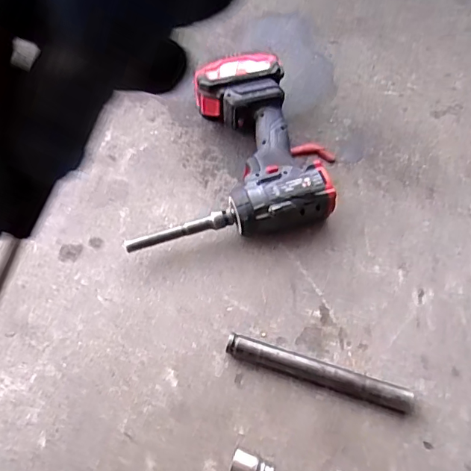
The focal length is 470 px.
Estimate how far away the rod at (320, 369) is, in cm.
49.0
